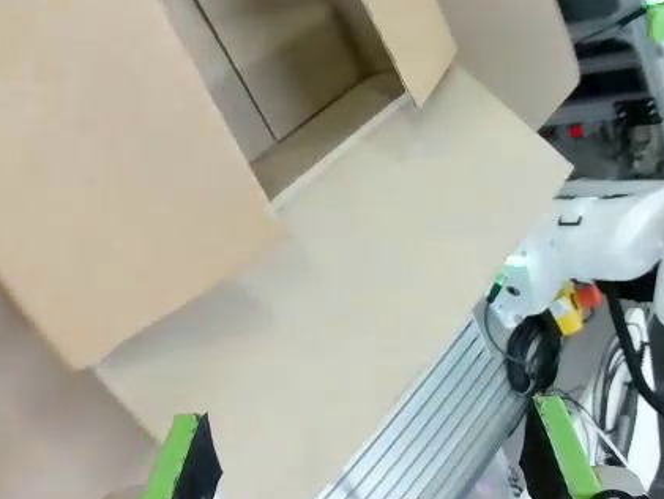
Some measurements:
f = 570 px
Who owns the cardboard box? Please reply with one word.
Unknown
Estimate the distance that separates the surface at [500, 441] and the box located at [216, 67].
0.784m
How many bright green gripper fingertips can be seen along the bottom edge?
Two
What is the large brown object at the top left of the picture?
It is a cardboard box with its flaps open.
